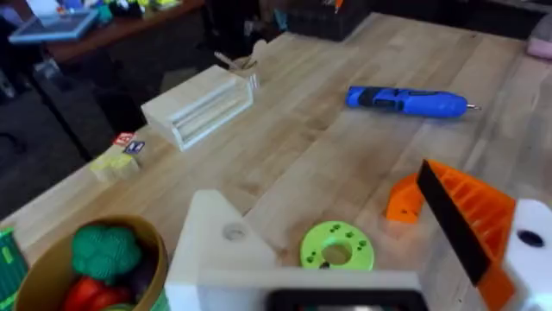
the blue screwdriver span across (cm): 4.7
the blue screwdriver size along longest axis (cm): 23.2
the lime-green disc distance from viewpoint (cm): 41.4
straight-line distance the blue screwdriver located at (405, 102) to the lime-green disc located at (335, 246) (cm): 31.2
